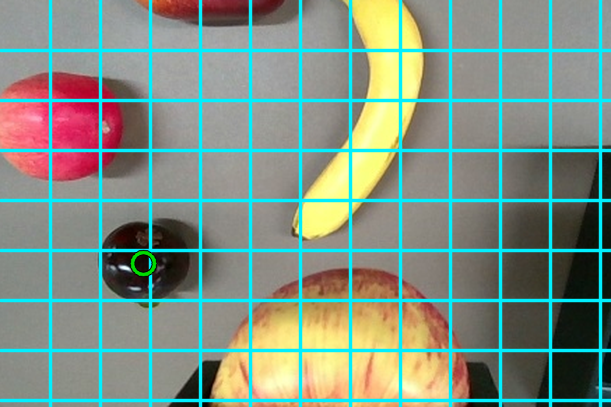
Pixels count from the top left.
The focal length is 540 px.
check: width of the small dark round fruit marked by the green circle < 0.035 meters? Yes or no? No.
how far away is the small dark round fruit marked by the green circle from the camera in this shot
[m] 0.379
